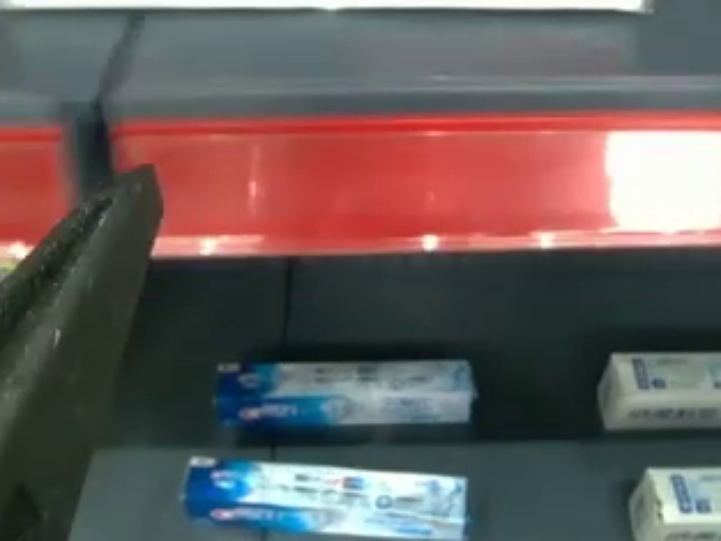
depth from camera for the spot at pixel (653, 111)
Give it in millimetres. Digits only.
218
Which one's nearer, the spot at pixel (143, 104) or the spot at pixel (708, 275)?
spot at pixel (143, 104)
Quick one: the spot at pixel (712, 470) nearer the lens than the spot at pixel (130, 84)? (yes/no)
no
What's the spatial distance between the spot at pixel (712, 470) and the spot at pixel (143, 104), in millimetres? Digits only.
499
